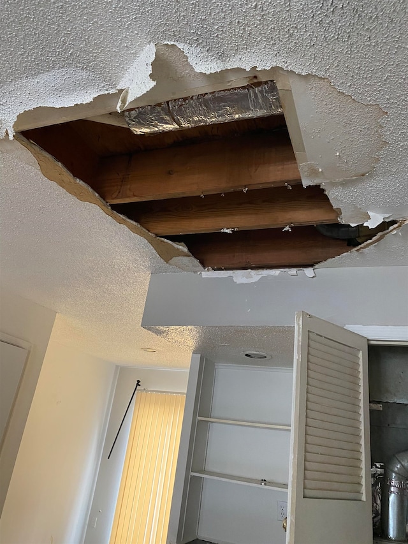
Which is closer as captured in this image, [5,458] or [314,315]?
[314,315]

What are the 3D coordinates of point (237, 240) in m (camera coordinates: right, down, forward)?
(0.15, -0.14, 1.76)

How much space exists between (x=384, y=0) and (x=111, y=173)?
38.6 inches

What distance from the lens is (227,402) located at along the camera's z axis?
2.54 meters

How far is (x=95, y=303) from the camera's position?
2498 millimetres

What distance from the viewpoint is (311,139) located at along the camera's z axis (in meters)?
0.94

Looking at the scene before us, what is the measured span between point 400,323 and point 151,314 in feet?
3.61

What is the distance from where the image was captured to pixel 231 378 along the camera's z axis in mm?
2592

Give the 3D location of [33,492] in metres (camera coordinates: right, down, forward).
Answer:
(-1.60, 2.07, 3.60)

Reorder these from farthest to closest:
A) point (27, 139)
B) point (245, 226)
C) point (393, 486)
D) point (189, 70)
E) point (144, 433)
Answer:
point (144, 433)
point (393, 486)
point (245, 226)
point (27, 139)
point (189, 70)

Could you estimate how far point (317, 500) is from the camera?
3.98ft

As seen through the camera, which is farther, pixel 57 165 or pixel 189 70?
pixel 57 165

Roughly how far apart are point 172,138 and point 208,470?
6.66ft

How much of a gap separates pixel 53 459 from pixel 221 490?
2.27 meters

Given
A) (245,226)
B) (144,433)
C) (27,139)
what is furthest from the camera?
(144,433)

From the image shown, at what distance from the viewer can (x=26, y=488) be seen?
3.51 m

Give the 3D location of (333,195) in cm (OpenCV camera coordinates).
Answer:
(40, -23, 117)

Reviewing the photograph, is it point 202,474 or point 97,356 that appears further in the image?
point 97,356

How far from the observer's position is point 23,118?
0.98 m

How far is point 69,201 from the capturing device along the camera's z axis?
4.55ft

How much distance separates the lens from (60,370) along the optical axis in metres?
3.93

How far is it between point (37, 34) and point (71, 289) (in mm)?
1719

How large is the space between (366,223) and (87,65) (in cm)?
98
